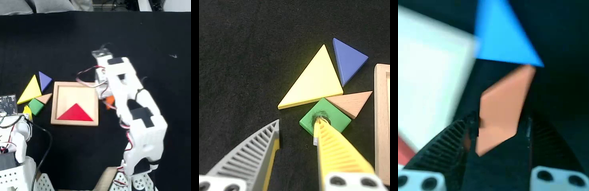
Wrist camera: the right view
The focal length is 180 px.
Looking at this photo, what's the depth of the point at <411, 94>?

Depth: 114 millimeters.

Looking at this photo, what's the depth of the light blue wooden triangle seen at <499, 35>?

Depth: 97 millimeters.

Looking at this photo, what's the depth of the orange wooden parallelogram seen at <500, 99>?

Depth: 113 millimeters.

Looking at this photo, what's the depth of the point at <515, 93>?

Depth: 110 millimeters.

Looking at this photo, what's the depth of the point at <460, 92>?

Depth: 116 millimeters.

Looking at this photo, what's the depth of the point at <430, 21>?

Depth: 93 millimeters.

